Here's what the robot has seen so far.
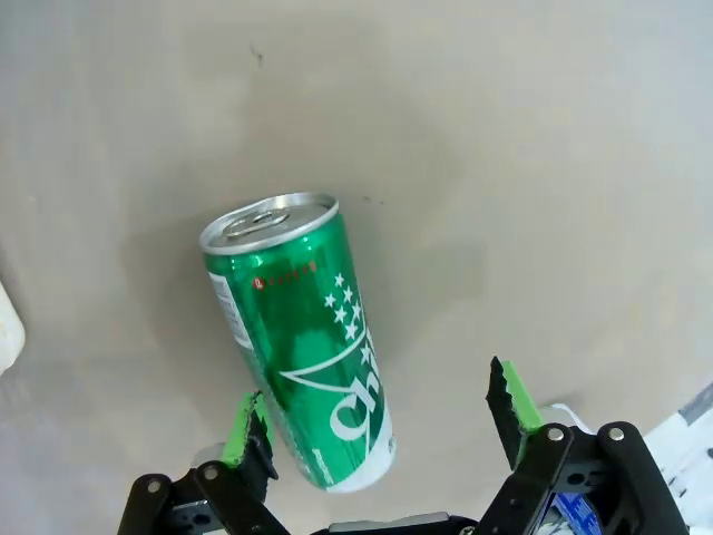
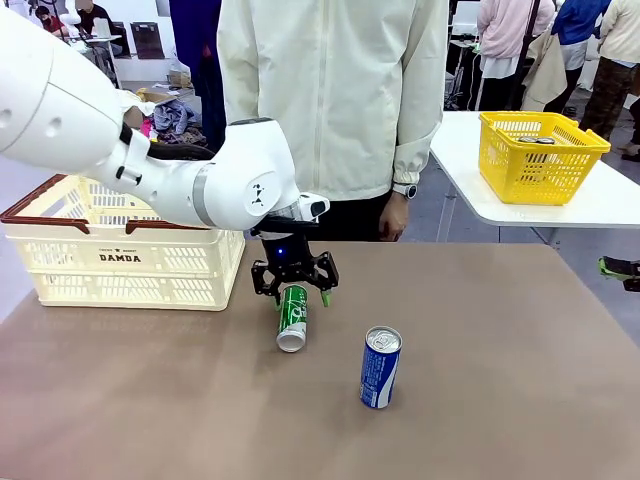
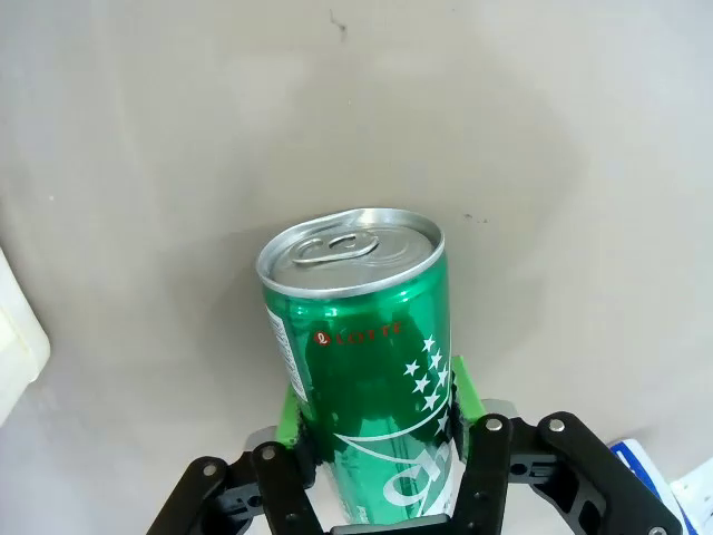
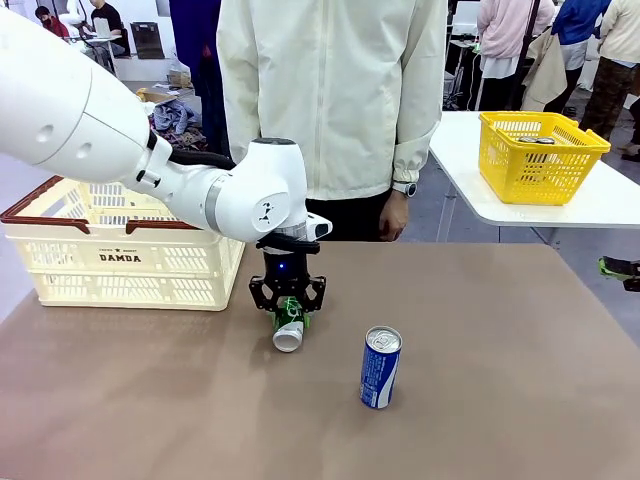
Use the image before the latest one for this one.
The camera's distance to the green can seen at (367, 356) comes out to 0.104 metres.
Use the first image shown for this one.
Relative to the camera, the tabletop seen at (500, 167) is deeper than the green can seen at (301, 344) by 0.046 metres.
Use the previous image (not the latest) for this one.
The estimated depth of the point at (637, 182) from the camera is 0.136 metres.
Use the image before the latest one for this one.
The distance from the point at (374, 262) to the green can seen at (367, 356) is 0.025 metres.
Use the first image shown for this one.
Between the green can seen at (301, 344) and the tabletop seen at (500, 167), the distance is 0.126 metres.
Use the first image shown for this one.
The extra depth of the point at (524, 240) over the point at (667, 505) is 0.138 metres.
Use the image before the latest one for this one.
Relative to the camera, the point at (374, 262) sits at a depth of 0.108 metres.
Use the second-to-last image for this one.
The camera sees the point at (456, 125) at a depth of 0.122 metres.
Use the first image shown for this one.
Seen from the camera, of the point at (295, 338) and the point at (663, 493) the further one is the point at (295, 338).
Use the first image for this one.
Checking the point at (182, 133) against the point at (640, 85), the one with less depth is the point at (182, 133).
